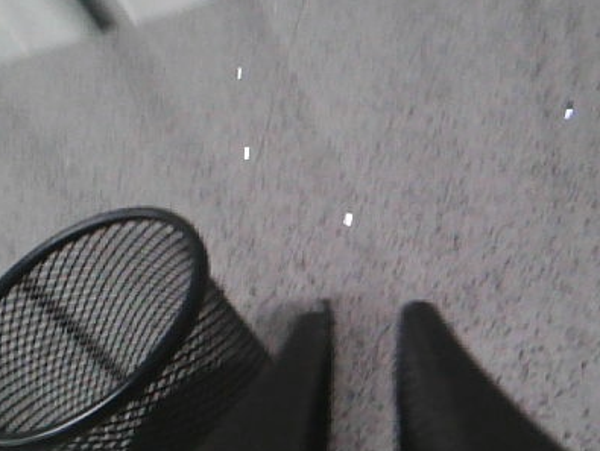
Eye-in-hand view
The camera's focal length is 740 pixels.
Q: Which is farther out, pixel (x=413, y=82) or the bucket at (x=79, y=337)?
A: Pixel (x=413, y=82)
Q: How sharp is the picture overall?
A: The picture is rather soft and grainy, with the dark shapes at the bottom looking blurry.
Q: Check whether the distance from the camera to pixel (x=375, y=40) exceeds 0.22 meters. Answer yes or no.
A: Yes
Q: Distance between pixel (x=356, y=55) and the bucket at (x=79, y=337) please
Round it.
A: 0.27 meters
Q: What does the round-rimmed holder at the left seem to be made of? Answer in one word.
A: Metal
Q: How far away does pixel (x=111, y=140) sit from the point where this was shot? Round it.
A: 0.53 meters
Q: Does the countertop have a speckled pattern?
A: Yes, it's speckled.
